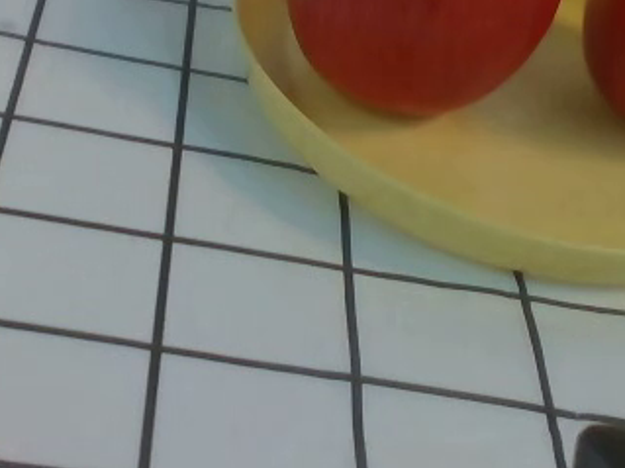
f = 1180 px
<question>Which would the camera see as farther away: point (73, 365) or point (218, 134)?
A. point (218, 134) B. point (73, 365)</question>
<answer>A</answer>
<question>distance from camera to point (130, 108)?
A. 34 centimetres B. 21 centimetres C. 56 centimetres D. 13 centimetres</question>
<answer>A</answer>
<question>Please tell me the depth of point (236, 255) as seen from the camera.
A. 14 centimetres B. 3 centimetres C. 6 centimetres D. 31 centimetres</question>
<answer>D</answer>
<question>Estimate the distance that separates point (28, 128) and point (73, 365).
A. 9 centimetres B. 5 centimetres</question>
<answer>A</answer>
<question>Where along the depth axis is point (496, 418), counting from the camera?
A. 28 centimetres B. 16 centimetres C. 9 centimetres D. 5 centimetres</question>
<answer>A</answer>
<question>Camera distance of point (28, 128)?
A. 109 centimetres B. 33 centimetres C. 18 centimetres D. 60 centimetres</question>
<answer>B</answer>
